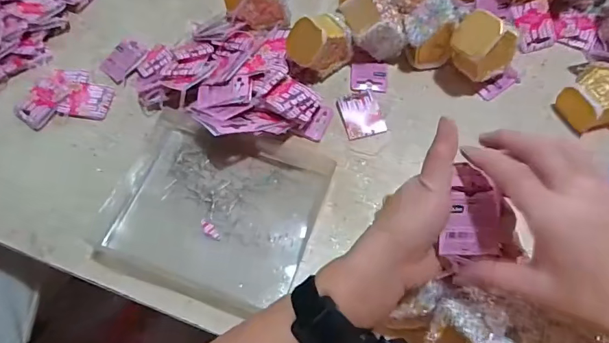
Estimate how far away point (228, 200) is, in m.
0.480
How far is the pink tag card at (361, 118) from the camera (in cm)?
52.7
